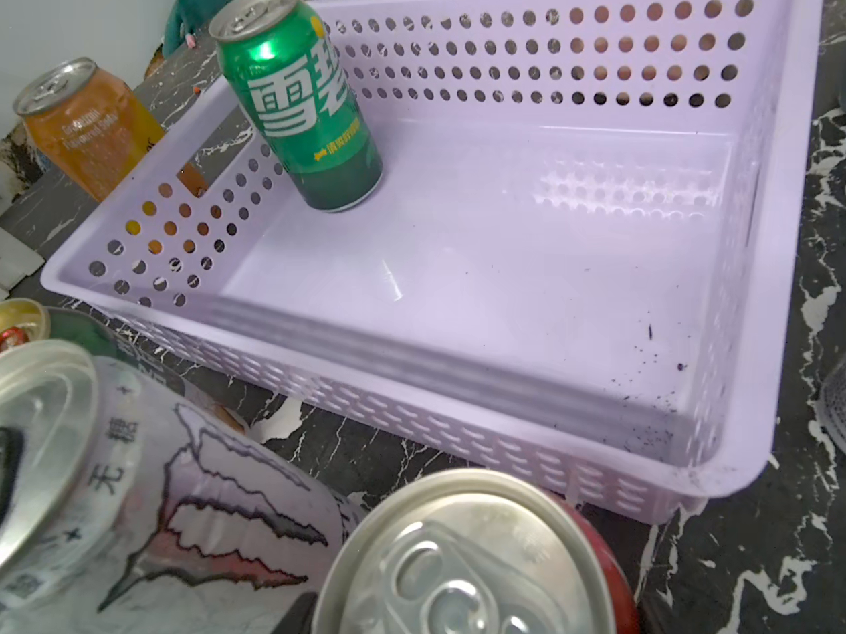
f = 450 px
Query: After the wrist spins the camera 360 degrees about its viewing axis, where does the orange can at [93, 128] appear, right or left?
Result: left
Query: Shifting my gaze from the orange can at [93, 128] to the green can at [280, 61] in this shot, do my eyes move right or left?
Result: right
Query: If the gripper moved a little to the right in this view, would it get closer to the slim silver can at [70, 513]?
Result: no
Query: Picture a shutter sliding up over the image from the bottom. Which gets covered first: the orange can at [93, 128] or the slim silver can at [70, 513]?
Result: the slim silver can
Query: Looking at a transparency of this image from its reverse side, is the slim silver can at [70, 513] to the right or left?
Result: right
